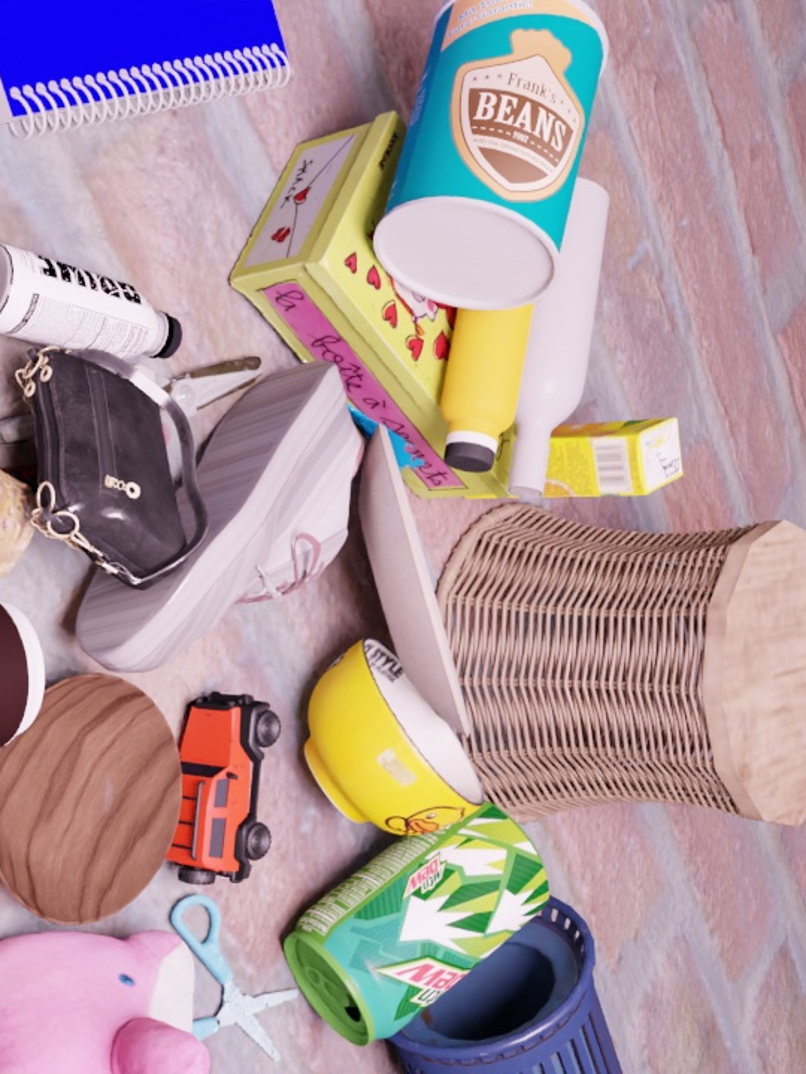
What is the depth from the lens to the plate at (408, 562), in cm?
80.3
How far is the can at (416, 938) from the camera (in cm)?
79.8
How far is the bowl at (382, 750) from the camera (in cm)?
79.5
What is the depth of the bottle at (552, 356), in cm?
83.1
